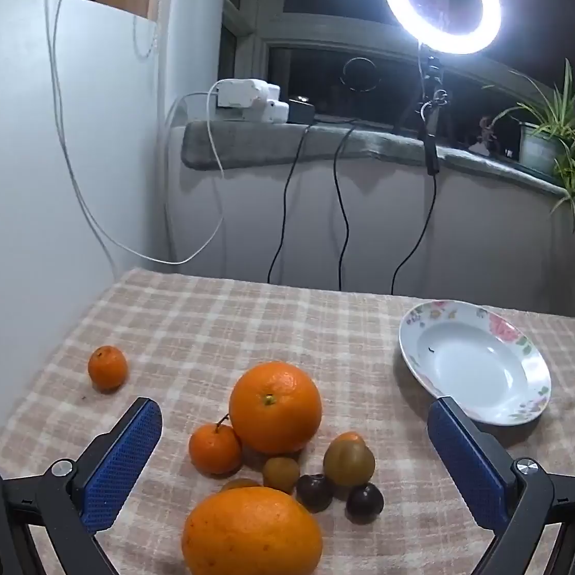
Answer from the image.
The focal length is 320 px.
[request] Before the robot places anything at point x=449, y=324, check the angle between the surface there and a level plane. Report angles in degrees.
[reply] 33
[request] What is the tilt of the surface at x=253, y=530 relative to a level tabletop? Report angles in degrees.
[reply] 6
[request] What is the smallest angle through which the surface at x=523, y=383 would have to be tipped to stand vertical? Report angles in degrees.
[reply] 59
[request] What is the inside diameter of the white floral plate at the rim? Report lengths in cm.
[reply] 16.4
